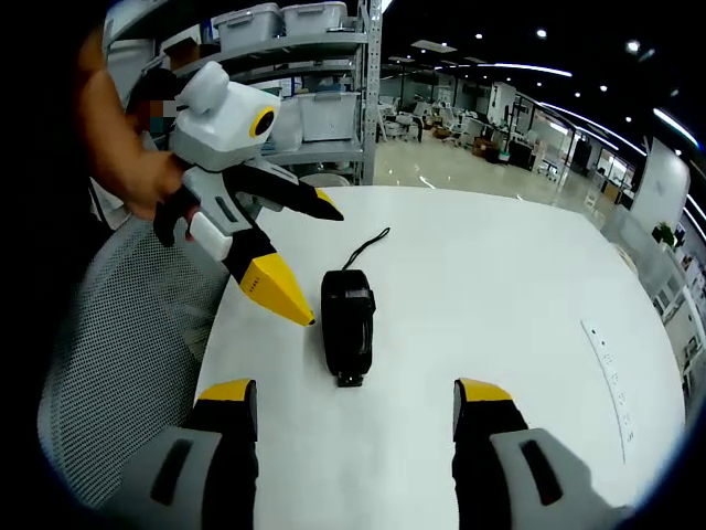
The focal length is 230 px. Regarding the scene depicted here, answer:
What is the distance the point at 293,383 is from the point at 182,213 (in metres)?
0.186

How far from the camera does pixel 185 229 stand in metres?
0.264

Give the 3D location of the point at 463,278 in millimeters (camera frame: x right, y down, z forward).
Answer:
(160, 8, 326)

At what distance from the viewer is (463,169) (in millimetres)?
3085

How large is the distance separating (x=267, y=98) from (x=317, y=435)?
281 mm

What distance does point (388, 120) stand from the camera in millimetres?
3963

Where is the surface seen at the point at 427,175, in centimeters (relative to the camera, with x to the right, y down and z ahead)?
(92.1, -129.4, 278.2)

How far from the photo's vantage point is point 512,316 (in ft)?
0.899

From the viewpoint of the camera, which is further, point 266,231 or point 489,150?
point 489,150

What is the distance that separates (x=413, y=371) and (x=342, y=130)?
1.127 meters

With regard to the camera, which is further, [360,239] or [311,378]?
[360,239]

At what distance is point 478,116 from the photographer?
370.1 cm

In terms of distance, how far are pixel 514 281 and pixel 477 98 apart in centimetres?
633.7

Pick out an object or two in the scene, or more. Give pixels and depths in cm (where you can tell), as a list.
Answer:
- tape measure [348,320]: 19.0 cm
- grey mesh chair [122,366]

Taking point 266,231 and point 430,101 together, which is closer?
point 266,231

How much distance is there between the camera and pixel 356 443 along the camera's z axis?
172mm

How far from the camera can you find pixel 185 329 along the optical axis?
23.8 cm

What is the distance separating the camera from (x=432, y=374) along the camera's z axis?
222 millimetres
